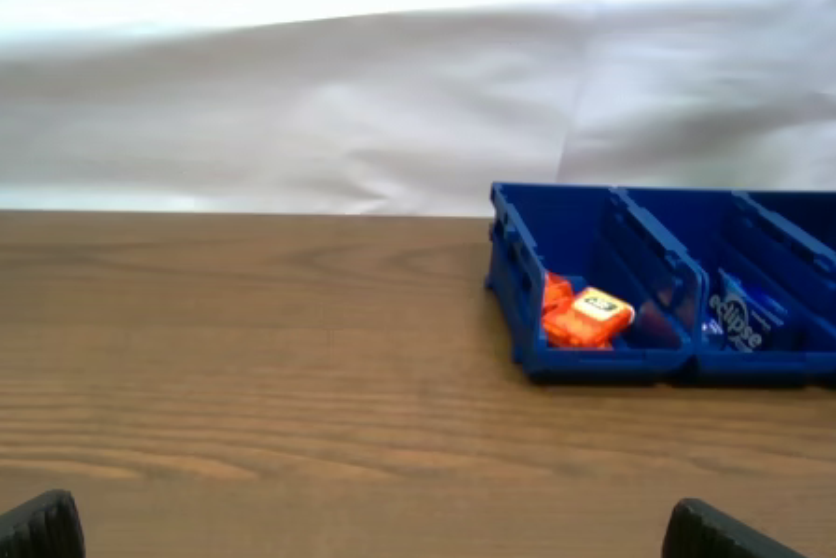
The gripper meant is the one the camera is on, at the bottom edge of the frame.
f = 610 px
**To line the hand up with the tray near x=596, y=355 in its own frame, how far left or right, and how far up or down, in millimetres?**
Shift 130 mm right and 118 mm down.

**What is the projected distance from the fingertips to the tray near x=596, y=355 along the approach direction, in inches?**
Still 10.3 in.

